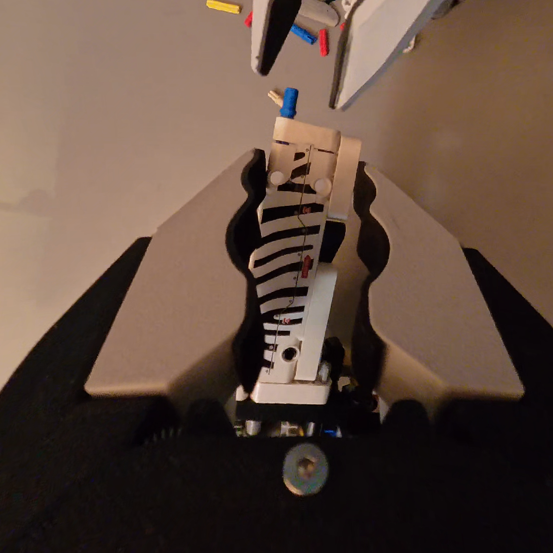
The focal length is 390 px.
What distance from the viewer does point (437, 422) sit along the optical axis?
6.9cm

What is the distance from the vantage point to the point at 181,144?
25.5 cm

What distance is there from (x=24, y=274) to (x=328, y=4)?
0.289 meters

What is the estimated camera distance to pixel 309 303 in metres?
0.145

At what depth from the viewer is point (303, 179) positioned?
13.2 cm

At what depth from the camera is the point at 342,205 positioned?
0.137 meters

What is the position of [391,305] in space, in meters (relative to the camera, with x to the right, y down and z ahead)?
(0.023, 0.005, 0.079)

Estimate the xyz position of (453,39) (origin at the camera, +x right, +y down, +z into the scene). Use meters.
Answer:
(0.100, -0.133, 0.189)

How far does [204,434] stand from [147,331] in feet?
0.078

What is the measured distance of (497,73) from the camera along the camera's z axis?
186mm

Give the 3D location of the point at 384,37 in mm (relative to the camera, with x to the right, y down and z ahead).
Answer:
(32, -70, 100)

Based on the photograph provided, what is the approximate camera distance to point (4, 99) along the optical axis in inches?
11.61

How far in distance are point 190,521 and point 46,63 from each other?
1.086 ft

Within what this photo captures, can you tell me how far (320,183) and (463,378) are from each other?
0.084 metres

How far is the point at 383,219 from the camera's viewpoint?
9.9 cm

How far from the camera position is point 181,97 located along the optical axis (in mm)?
249
